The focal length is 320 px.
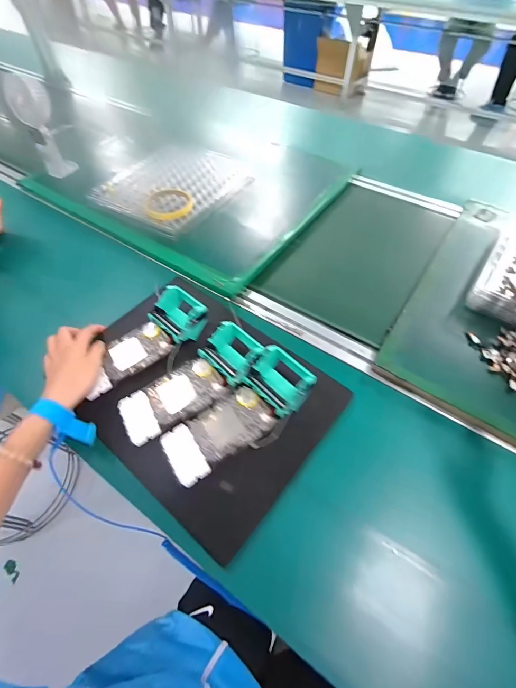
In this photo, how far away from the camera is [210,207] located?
0.65m

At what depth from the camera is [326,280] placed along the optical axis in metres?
0.67

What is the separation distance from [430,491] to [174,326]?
40.0 cm

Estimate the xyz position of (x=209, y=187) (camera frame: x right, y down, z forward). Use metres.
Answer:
(-0.103, -0.328, 0.666)

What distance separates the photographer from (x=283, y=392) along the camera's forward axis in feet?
1.32

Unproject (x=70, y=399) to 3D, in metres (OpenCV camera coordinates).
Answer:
(-0.230, 0.068, 0.389)

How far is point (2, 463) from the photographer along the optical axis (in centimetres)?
32.1

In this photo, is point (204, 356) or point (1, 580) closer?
point (204, 356)

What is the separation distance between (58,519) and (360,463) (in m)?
1.08

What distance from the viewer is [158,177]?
70.2 centimetres

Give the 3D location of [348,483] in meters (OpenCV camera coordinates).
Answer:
(0.117, 0.181, 0.411)

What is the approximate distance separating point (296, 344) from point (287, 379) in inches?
2.98

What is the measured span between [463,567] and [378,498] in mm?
102

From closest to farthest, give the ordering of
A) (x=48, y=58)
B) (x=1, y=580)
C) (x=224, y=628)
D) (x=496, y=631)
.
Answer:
(x=496, y=631), (x=224, y=628), (x=1, y=580), (x=48, y=58)

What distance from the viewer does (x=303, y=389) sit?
0.37 meters

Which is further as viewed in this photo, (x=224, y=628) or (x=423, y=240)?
(x=423, y=240)

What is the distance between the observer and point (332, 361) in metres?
0.46

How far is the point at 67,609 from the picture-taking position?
1.01 m

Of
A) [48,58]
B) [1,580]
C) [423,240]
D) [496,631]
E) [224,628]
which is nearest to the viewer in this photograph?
[496,631]

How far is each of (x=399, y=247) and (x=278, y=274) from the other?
0.798ft

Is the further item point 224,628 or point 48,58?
point 48,58

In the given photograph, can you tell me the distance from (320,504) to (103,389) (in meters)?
0.32

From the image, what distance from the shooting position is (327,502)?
0.40 m
